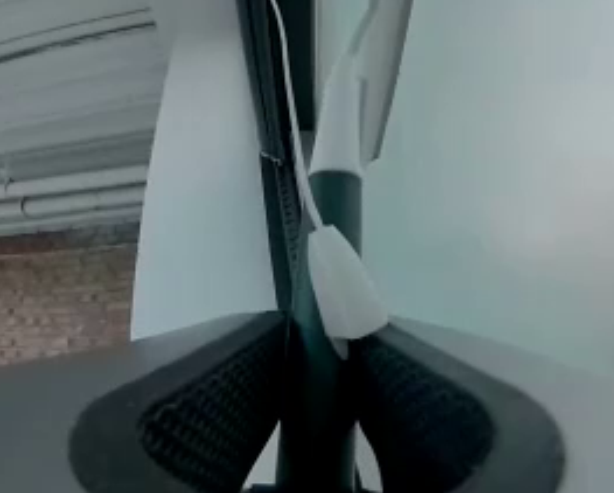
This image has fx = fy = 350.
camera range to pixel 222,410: 0.084 m
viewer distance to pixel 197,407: 0.075 m
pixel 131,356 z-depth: 0.074 m
